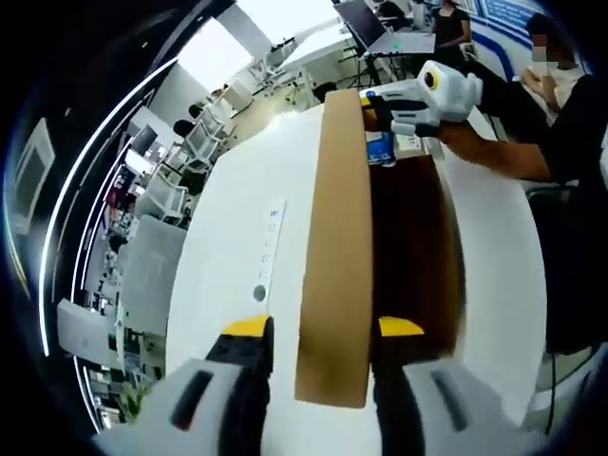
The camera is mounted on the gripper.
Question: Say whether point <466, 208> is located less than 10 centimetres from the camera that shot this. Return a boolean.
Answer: false

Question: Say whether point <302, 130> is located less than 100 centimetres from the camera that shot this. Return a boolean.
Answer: true

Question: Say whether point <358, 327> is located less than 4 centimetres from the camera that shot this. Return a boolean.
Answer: false

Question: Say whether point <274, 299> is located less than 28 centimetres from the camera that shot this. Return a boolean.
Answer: false

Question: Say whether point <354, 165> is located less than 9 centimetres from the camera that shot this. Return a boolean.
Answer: false

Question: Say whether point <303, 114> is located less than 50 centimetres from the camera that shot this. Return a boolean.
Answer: false

